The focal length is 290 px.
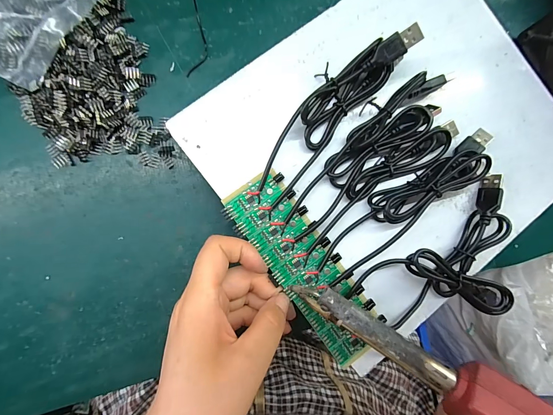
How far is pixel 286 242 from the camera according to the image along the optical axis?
0.201 meters

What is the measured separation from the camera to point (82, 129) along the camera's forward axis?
0.700 feet

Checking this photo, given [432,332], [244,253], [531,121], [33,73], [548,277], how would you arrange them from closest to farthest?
[244,253]
[33,73]
[531,121]
[548,277]
[432,332]

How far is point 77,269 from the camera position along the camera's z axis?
0.707 ft

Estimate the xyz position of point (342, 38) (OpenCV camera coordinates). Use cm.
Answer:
(4.8, -12.3, 21.4)

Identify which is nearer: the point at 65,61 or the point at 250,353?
the point at 250,353

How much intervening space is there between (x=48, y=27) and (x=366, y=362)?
31.2 centimetres

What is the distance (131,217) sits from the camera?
8.74 inches

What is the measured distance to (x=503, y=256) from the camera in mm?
259

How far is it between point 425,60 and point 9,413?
385mm

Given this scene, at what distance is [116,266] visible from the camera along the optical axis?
0.718 ft

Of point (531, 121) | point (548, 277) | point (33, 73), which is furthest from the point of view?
point (548, 277)

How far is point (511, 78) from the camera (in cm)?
22.8

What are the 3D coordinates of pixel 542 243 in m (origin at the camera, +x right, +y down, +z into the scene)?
(0.242, 0.033, 0.268)

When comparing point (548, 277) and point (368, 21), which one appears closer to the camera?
point (368, 21)

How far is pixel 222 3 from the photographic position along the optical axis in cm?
24.0

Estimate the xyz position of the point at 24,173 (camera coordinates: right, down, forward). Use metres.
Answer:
(-0.183, -0.025, 0.214)

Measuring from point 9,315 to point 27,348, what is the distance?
2.7 centimetres

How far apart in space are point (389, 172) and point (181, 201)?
0.510 feet

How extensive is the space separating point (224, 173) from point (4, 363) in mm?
203

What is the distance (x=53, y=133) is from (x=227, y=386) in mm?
211

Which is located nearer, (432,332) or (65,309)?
(65,309)

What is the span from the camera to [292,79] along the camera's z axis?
0.683ft
